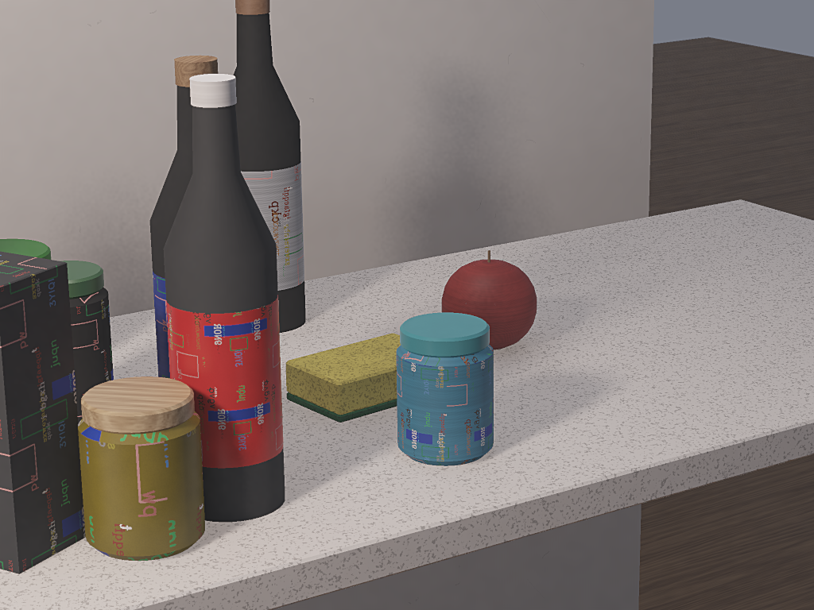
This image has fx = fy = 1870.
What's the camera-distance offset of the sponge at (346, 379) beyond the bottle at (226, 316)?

0.22 meters

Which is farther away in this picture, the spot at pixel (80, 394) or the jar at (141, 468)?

the spot at pixel (80, 394)

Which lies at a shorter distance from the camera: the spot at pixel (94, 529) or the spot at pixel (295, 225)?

the spot at pixel (94, 529)

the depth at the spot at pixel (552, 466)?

1.37 meters

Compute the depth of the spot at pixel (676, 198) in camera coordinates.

4.99 meters

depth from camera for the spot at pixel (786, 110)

6.10 meters

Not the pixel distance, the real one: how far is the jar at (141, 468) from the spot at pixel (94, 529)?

0.06 meters

